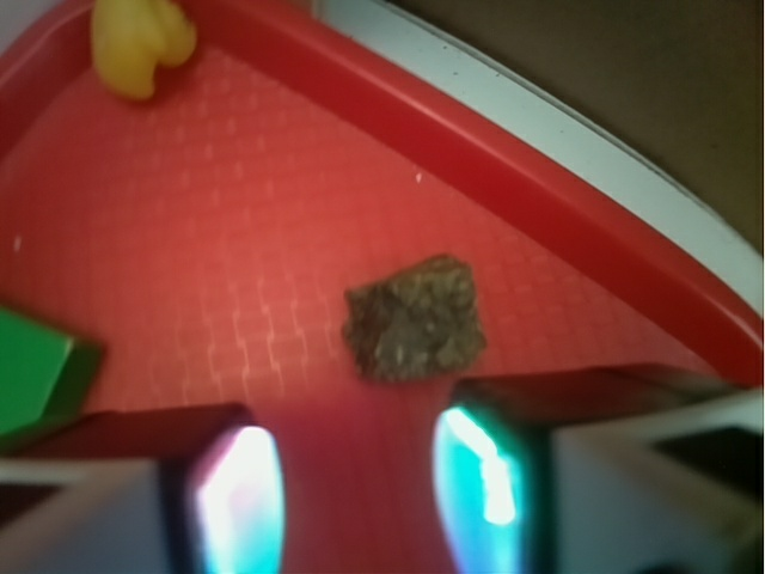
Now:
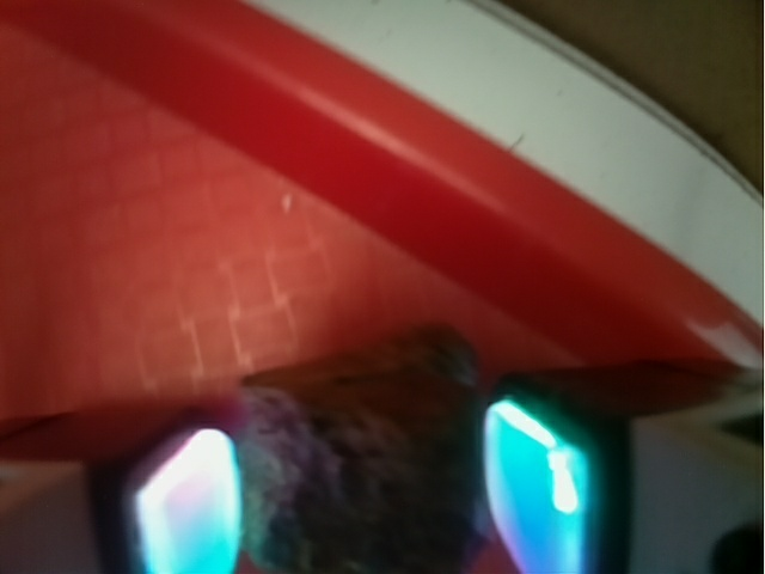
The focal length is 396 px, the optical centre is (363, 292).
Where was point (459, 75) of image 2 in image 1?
[509, 117]
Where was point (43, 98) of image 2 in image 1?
[275, 111]
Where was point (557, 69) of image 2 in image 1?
[564, 116]
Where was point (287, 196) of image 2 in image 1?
[418, 176]
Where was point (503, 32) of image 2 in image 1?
[533, 94]
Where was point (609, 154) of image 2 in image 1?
[594, 164]
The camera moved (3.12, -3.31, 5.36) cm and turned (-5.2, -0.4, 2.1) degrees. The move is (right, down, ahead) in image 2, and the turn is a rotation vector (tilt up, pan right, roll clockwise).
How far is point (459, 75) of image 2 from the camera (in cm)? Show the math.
Same point in image 1: (509, 117)
Lens distortion: small
Without the rotation = (509, 117) rotated by (5.2, 0.4, -2.1) degrees = (512, 66)
Parallax in x = 512 − 459 = 53 px
Pixels from centre = 512 − 363 = 149 px
Depth = (focal length × move right − pixels from centre × move ahead) ÷ parallax = (396 × 3.12 − 149 × 5.36) ÷ 53 = (1235.52 − 798.64) ÷ 53 = 436.88 ÷ 53 = 8.2 cm
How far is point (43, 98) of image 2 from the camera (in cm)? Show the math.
Same point in image 1: (275, 111)
Lens distortion: too large to triangulate
Estimated depth ≈ 7.0 cm
